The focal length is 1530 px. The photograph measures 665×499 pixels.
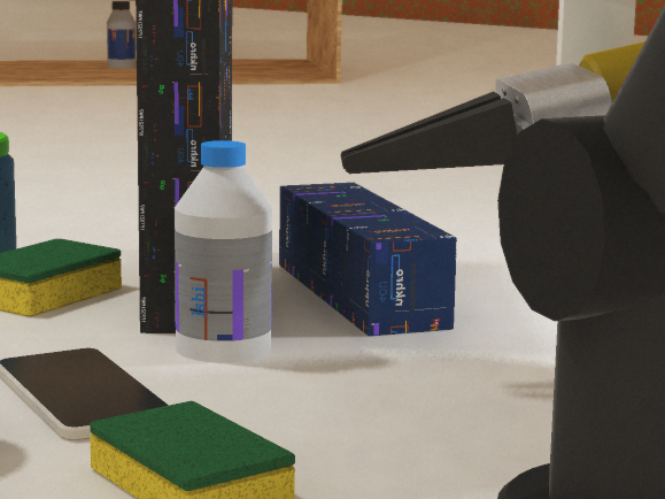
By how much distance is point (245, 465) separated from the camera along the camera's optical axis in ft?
2.499

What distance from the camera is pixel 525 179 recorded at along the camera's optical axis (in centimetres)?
67.2

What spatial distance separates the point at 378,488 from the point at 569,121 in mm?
251

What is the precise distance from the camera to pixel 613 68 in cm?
95.2

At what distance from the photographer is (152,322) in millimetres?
1076

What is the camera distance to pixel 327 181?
165.3 cm

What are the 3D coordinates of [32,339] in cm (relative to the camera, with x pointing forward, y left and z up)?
(105.8, 20.9, -6.3)

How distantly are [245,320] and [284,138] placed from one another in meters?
0.936

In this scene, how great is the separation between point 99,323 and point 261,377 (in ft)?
0.559

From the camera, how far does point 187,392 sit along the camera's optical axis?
95.4cm

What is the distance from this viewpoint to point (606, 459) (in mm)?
670

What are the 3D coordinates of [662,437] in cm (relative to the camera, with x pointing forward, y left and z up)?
(66.7, -14.3, -8.2)

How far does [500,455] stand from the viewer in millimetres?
857

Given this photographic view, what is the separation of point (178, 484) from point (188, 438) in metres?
0.054

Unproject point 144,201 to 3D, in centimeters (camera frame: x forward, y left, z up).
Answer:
(105.6, 13.1, 3.3)

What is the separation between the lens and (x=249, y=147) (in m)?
1.858
